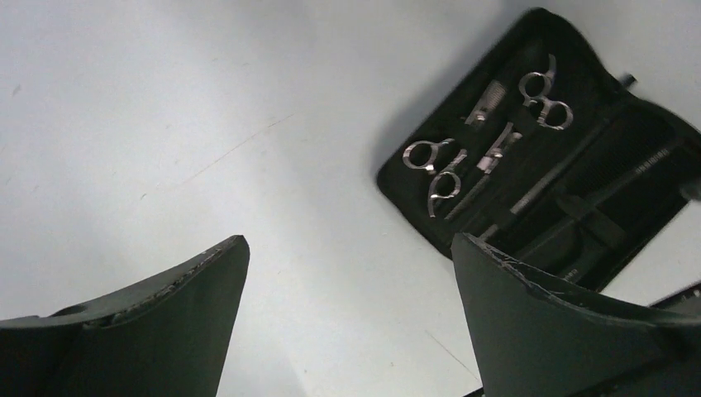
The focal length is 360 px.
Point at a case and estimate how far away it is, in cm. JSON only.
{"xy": [575, 198], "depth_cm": 31.1}
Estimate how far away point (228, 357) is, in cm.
33.7
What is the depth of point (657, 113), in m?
0.307
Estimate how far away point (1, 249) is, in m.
0.341
